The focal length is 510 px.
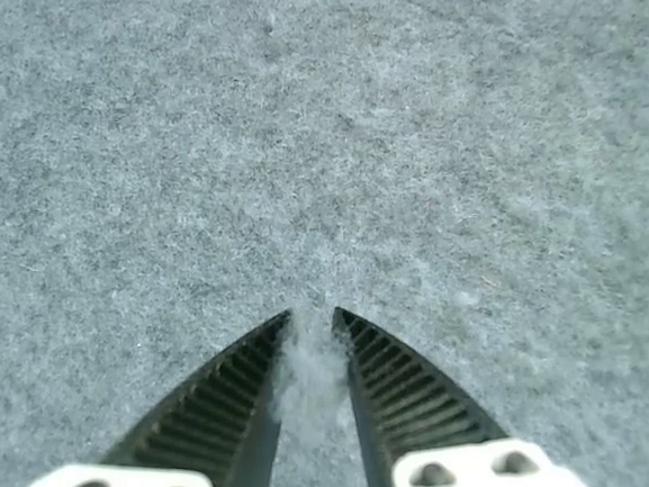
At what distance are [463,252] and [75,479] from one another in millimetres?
121

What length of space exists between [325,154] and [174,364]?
0.281 feet

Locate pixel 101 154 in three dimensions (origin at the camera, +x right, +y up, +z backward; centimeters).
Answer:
(-8.3, 3.3, -18.9)

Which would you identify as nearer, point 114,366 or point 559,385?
point 559,385

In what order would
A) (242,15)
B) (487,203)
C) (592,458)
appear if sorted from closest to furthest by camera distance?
(592,458) < (487,203) < (242,15)

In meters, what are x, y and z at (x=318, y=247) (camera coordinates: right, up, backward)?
(-0.002, -0.001, -0.166)

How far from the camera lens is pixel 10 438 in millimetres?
162

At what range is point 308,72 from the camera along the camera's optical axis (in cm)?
18.7

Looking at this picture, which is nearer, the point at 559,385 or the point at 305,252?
the point at 559,385

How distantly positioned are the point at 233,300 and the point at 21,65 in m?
0.136

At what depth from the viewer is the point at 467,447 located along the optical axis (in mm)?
81

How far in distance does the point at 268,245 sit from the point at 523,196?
84 millimetres

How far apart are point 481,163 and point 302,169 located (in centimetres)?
6.0

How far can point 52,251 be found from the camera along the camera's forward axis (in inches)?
7.08

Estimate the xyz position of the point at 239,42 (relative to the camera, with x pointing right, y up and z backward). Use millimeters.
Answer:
(-33, 77, -196)

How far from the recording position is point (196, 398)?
0.098 meters

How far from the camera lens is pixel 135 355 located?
16.5 cm

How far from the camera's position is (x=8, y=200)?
0.619ft

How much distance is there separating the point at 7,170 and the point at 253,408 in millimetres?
154

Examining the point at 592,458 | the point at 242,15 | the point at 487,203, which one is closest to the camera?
the point at 592,458

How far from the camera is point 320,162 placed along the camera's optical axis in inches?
6.91

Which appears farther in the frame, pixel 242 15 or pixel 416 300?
pixel 242 15

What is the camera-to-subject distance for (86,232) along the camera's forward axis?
181 millimetres
